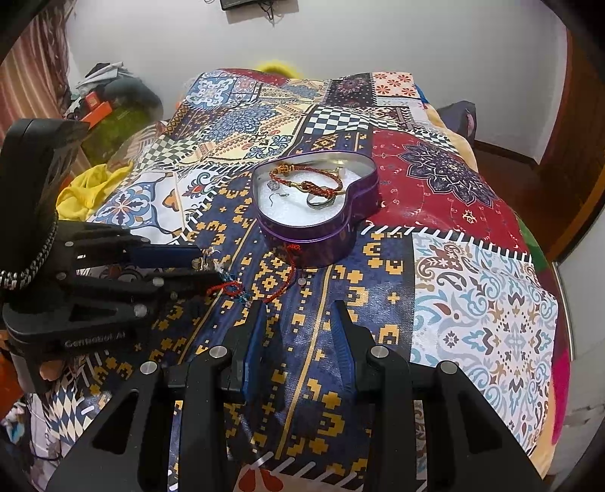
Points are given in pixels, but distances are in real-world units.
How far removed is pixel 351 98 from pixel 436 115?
238mm

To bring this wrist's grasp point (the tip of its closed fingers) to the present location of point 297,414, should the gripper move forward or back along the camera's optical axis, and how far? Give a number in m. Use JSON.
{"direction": "back", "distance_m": 0.038}

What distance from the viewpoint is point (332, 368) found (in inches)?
4.12

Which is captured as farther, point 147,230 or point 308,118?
point 308,118

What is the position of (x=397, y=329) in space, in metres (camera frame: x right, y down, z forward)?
(0.053, 0.040, 0.106)

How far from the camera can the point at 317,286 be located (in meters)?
0.138

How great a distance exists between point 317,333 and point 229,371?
60 millimetres

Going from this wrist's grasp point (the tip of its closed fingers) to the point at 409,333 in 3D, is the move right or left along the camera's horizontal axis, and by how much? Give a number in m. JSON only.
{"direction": "right", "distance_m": 0.057}

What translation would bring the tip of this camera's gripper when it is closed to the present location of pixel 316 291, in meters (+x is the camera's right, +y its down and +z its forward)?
(0.012, -0.012, 0.006)

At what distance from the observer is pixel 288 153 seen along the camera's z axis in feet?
0.798

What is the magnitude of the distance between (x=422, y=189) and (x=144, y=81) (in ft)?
6.333

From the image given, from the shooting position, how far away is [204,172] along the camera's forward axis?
0.262m

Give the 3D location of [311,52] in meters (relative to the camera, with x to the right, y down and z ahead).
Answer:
(0.094, -1.107, 0.959)

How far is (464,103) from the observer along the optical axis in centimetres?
84.6

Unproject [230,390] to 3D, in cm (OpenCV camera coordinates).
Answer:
(-2.0, 4.4, 6.2)

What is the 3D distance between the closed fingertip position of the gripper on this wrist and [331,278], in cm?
3.0

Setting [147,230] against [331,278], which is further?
[147,230]

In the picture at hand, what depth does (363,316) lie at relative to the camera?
11.7 centimetres

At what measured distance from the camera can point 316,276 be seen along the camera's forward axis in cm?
14.3

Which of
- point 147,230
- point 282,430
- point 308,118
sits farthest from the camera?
point 308,118

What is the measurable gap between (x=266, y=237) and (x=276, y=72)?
140.4 cm

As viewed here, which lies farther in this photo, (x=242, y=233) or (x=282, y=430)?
(x=242, y=233)

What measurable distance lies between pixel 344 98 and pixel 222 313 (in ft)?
2.112

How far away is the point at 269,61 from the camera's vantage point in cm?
103.2

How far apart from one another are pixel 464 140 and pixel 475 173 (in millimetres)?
249

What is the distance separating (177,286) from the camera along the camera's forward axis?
0.416 ft

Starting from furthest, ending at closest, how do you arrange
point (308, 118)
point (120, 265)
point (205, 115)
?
point (205, 115) → point (308, 118) → point (120, 265)
